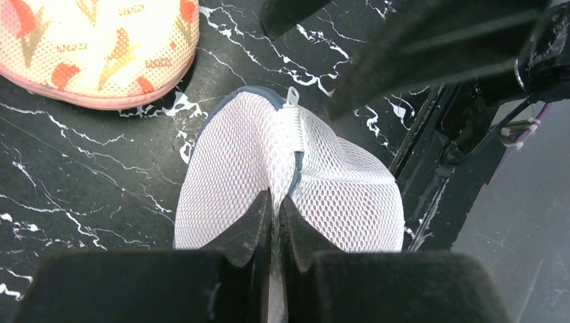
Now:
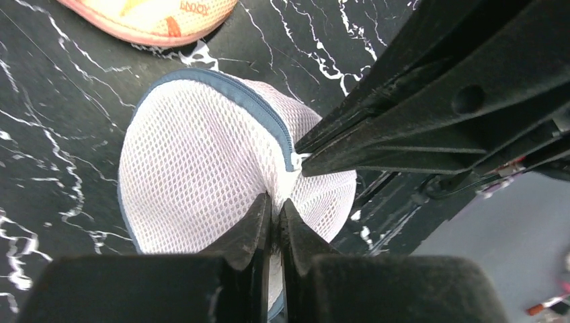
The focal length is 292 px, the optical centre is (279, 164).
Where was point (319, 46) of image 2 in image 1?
[286, 60]
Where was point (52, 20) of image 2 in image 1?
[51, 117]
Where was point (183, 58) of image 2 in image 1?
[167, 111]
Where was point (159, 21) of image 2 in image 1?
[131, 83]
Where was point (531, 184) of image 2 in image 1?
[564, 118]
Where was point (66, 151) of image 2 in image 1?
[87, 226]
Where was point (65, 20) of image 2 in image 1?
[61, 113]
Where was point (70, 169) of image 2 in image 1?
[95, 241]
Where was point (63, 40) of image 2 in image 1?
[63, 130]
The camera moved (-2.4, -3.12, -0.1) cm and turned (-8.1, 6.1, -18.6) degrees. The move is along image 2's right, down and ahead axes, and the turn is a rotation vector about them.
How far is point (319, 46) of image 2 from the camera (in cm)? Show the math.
In image 1: (286, 60)
Lens distortion: small
Without the rotation = (286, 60) rotated by (8.1, -6.1, 18.6) degrees = (297, 15)
Disparity in y = 15 - 46 = -31 px
Pixels from centre = 15 - 164 = -149 px
Depth = (focal length * move down - pixels from centre * move ahead) / disparity = (292 * (-3.12) - (-149) * (-0.1)) / (-31) = (-911.04 - 14.9) / (-31) = -925.94 / (-31) = 29.9 cm
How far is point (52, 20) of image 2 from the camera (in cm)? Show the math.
In image 1: (51, 117)
Lens distortion: small
Without the rotation = (51, 117) rotated by (8.1, -6.1, 18.6) degrees = (21, -21)
Disparity in y = -21 - 20 = -41 px
Pixels from centre = -21 - 164 = -185 px
Depth = (focal length * move down - pixels from centre * move ahead) / disparity = (292 * (-3.12) - (-185) * (-0.1)) / (-41) = (-911.04 - 18.5) / (-41) = -929.54 / (-41) = 22.7 cm
